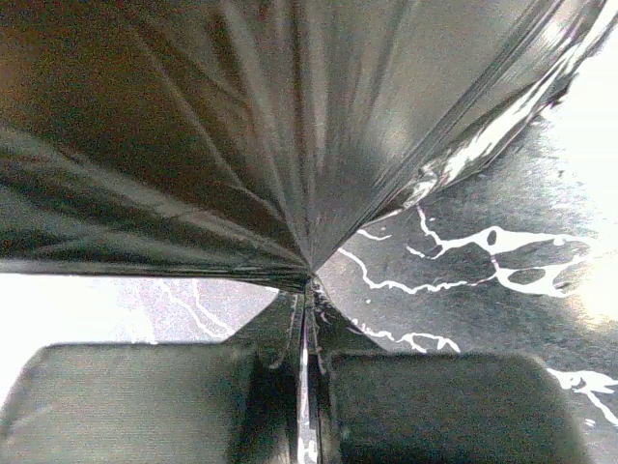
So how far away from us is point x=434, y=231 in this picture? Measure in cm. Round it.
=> 17
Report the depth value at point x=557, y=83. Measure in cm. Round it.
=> 14
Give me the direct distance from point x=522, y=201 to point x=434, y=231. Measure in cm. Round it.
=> 4
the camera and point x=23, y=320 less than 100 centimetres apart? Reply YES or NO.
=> YES.
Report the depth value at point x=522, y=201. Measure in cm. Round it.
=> 15
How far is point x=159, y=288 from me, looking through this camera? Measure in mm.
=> 293
